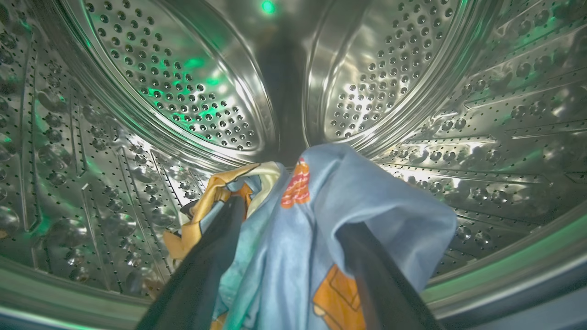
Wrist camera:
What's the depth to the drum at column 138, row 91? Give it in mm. 327 mm
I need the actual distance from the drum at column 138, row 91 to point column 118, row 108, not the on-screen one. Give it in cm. 3.6 cm
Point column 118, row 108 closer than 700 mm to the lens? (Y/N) Y
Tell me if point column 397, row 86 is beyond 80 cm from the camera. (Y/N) N
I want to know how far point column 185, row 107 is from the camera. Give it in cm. 34.8 cm
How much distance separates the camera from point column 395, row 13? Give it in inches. 10.7 in
